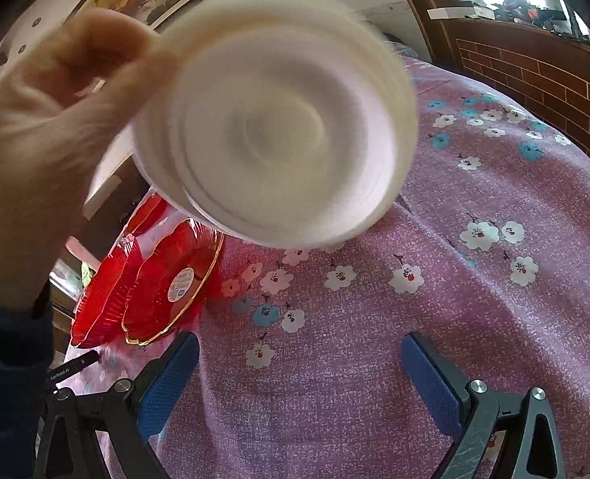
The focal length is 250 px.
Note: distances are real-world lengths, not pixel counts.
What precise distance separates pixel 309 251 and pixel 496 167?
17.1cm

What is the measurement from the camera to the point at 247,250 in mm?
228

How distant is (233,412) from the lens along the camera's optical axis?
12.3 cm

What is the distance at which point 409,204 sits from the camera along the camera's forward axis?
6.59 inches

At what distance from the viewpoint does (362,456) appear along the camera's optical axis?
7.8cm

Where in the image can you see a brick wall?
[538,80]

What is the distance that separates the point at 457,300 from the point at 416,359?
0.042 metres

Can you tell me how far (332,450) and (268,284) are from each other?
12.5 cm

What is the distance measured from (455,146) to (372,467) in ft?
0.810

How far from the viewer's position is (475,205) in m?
0.139

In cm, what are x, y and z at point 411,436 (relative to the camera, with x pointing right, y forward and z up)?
(5.2, 7.5, -8.6)

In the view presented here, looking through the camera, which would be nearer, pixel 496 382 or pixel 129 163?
pixel 496 382

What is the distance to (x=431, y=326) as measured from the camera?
0.349 ft

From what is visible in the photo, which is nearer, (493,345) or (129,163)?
(493,345)

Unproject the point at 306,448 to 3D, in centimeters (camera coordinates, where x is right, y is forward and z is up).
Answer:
(0.5, 9.2, -10.5)

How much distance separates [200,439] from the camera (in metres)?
0.115

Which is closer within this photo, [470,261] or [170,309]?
[470,261]

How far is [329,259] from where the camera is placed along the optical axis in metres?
0.171
